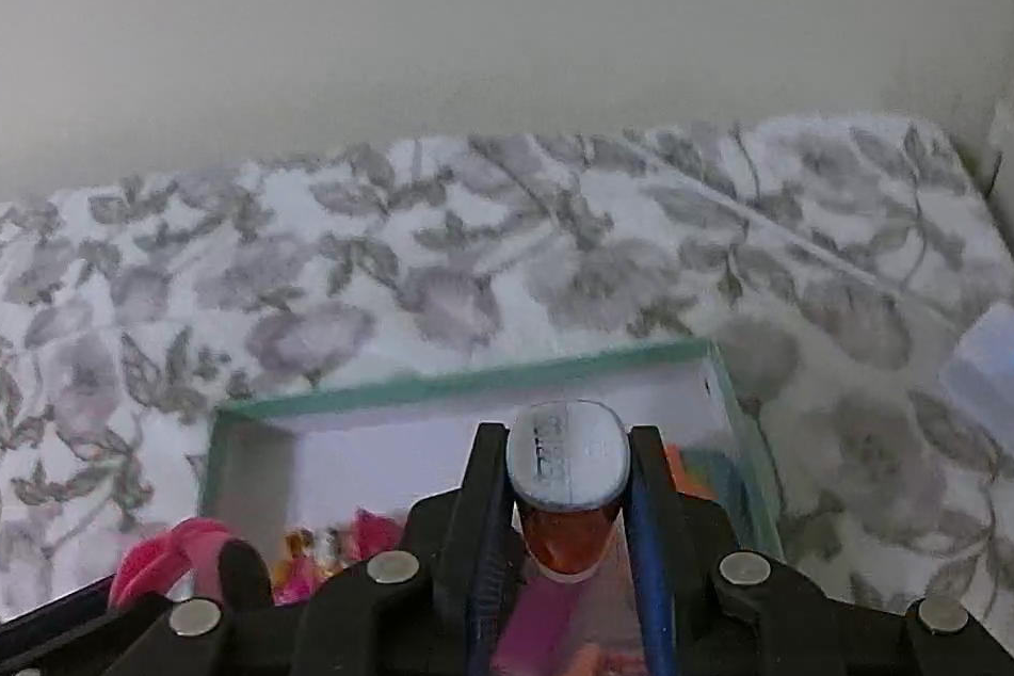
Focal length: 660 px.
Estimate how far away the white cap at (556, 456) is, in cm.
10.8
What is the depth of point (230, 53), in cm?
39.0
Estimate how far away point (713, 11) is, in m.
0.380
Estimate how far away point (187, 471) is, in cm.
28.0
